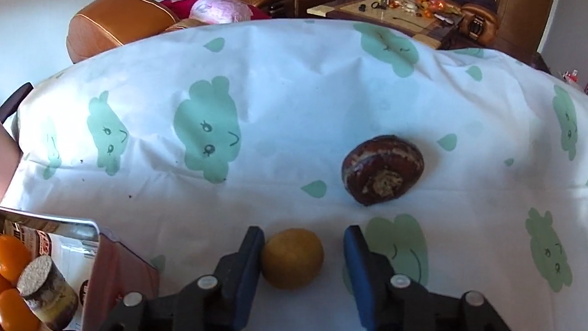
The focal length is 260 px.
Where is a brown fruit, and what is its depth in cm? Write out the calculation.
Location: (385, 165)
Edge pixels: (350, 194), (412, 144)
Size in the image = sqrt((412 - 350)^2 + (194 - 144)^2) = 80 px
Physical size: about 4.0 cm
Depth = focal length * physical size / size in the image = 260 * 4.0 / 80 = 13.0 cm
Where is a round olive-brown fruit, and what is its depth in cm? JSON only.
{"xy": [292, 256], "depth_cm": 9.9}
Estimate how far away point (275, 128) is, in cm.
14.5
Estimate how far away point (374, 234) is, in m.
0.126
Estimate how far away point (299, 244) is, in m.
0.103
